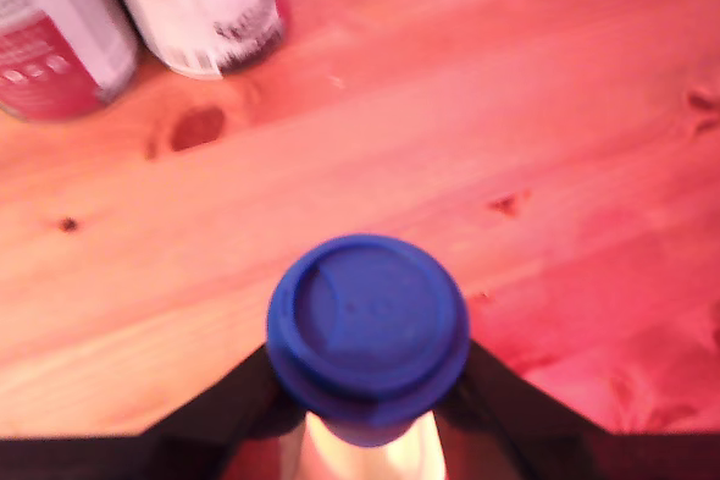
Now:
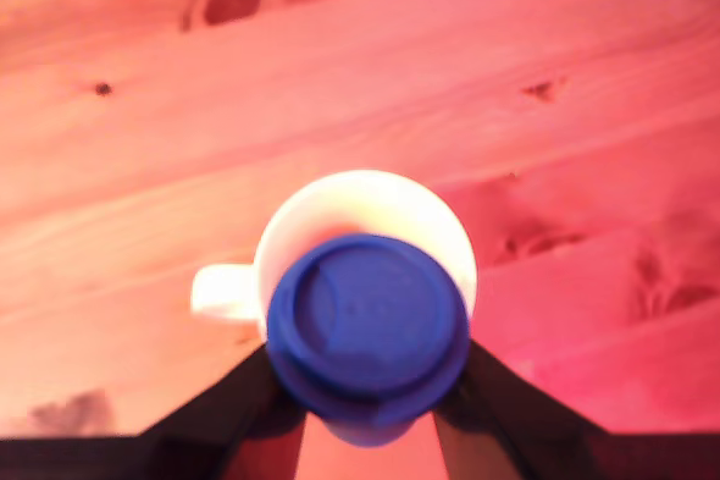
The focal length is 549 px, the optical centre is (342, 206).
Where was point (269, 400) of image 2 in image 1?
on the gripper
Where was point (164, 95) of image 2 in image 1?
[130, 229]
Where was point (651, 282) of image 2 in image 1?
[626, 404]
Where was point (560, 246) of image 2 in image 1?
[532, 370]
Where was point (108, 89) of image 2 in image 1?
[73, 225]
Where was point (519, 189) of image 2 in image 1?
[491, 310]
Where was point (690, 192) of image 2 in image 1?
[659, 305]
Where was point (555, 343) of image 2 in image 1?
hidden
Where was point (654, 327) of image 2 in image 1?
hidden
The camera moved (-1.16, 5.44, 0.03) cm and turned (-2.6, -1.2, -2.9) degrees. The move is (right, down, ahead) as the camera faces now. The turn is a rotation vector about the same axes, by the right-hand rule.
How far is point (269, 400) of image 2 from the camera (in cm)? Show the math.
In image 1: it moves with the camera, so can't triangulate
Depth ~ 8.9 cm
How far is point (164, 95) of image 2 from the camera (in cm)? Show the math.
In image 1: (130, 229)
Lens distortion: small
Without the rotation = (130, 229) rotated by (2.6, 1.2, 2.9) degrees = (143, 194)
Parallax in y = 194 - 95 = 99 px
Pixels from centre = 194 - 206 = -12 px
Depth = (focal length * move down - pixels from centre * move ahead) / parallax = (549 * 5.44 - (-12) * 0.03) / 99 = (2986.56 - (-0.36)) / 99 = 2986.92 / 99 = 30.2 cm
